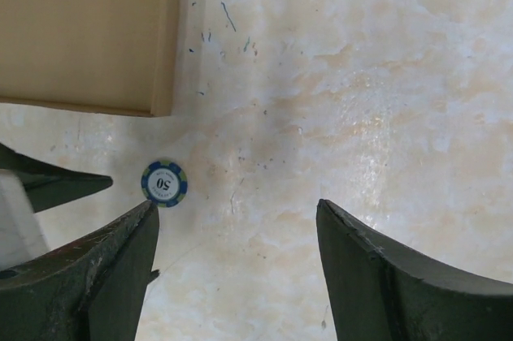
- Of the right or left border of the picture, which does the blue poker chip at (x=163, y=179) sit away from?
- right
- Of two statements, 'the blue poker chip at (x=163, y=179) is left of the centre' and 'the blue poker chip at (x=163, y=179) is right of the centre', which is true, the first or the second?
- the first
